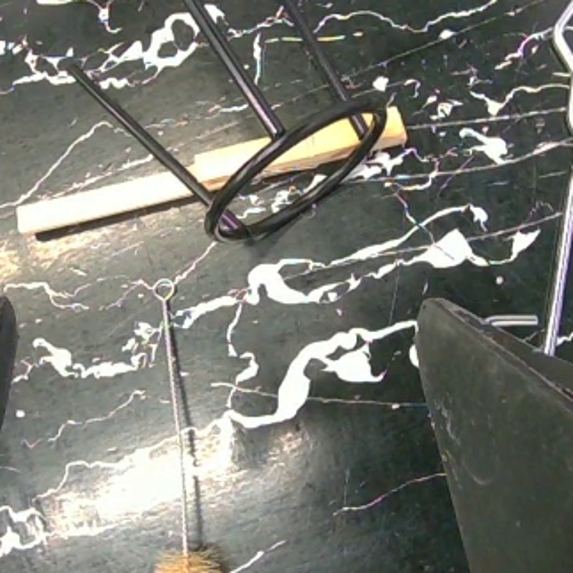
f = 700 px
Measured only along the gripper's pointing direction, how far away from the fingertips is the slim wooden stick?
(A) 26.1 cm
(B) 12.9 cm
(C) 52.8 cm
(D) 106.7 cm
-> (B)
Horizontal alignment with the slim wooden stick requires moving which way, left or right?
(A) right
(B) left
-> (B)
